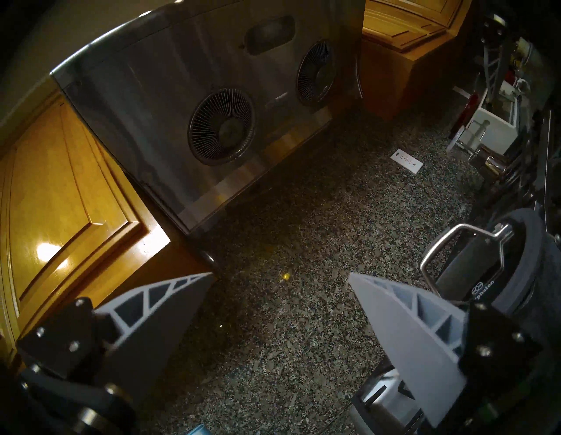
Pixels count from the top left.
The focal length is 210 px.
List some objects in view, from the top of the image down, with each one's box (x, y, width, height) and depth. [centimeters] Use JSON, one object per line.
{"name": "wooden cabinet", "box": [363, 0, 83, 52], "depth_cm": 71.3}
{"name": "stainless steel range hood", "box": [51, 0, 313, 233], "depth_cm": 44.8}
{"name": "white card", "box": [391, 149, 32, 25], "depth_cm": 76.4}

